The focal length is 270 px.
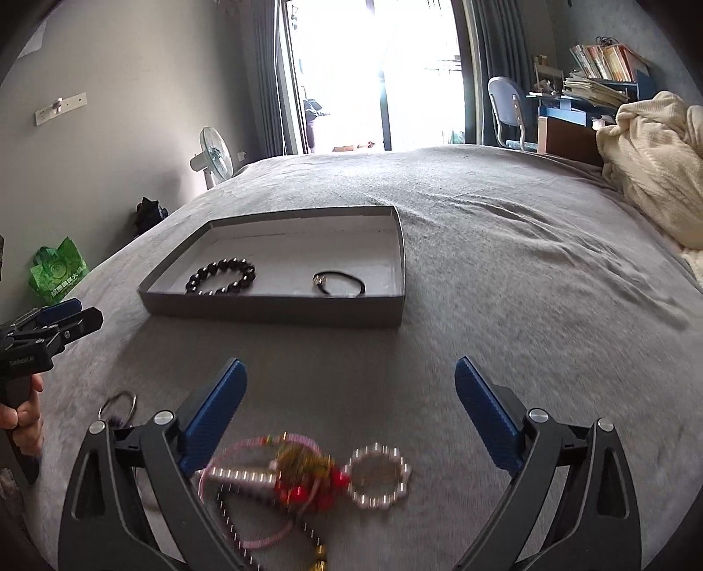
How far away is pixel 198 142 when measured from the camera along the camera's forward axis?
5.220ft

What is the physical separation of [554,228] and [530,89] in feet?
6.971

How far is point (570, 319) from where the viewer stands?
19.2 cm

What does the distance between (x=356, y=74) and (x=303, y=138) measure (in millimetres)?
898

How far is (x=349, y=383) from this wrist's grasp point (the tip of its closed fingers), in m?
0.060

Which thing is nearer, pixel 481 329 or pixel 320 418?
pixel 320 418

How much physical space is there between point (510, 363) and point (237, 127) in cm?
262.6

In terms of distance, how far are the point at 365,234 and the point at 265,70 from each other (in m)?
2.488

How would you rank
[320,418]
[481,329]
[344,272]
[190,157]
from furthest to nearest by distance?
1. [190,157]
2. [344,272]
3. [481,329]
4. [320,418]

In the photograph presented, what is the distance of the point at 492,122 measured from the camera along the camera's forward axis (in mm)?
1654

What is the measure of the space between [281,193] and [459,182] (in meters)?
0.405

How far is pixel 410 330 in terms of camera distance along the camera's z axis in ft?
0.705

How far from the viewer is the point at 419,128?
2225mm

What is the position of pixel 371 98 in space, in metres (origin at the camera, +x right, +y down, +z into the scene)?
(0.239, -1.910, 2.223)

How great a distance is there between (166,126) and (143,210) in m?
0.669

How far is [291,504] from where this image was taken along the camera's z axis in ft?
0.356

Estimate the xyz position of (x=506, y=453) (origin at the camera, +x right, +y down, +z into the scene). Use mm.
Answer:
(48, 51, 60)

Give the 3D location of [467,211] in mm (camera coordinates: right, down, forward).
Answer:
(196, -127, 401)

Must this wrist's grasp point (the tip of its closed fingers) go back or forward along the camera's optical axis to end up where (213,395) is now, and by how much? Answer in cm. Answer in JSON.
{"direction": "back", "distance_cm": 4.9}

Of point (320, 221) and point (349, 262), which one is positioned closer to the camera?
point (349, 262)

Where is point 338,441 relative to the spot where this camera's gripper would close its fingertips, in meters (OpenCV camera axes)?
(-0.007, 0.057, 0.016)

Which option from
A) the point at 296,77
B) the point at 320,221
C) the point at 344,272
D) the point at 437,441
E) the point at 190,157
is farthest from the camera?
the point at 296,77

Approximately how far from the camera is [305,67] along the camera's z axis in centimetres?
216.8

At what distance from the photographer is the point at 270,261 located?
13.04 inches

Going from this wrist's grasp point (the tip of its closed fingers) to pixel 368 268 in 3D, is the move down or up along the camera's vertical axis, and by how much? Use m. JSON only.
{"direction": "up", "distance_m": 0.058}

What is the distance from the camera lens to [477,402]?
85 mm

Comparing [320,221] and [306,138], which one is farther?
[306,138]
